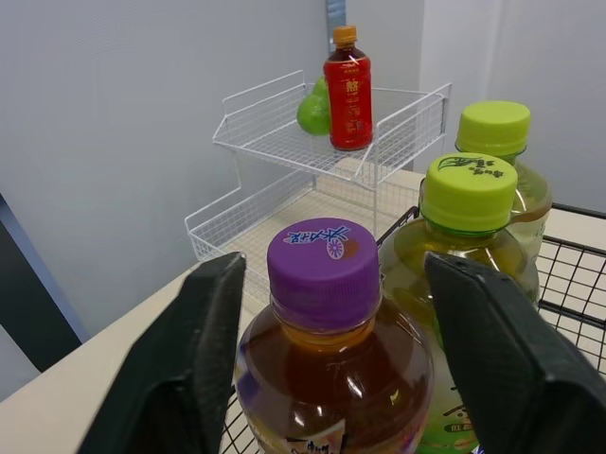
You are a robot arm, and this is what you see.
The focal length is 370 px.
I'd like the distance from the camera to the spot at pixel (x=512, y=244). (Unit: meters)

Maybe 0.140 meters.

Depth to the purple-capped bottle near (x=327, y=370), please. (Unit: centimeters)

The depth is 9.8 centimeters.

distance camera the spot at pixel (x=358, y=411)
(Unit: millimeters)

The camera is 96 millimeters from the spot at pixel (x=358, y=411).

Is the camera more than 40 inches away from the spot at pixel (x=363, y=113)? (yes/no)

no

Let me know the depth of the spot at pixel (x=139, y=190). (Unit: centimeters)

65.2 centimeters or so.

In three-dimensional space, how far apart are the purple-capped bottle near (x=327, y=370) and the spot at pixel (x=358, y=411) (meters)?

About 0.013 meters apart.

